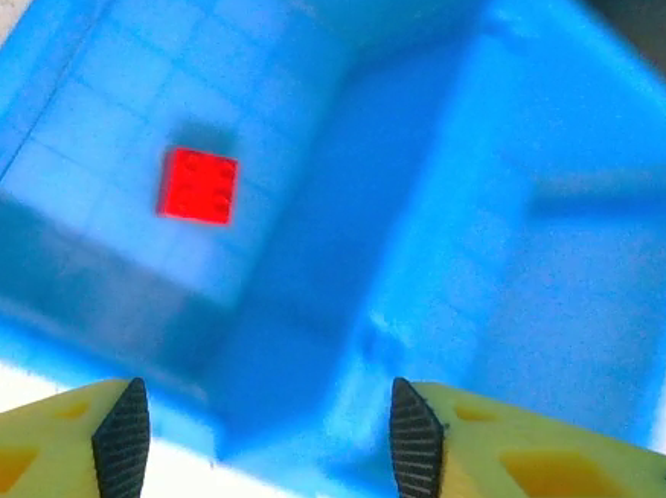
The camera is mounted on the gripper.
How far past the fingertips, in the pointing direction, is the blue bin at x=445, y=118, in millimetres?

144 mm

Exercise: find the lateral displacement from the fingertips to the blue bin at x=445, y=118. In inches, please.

right 2.6 in

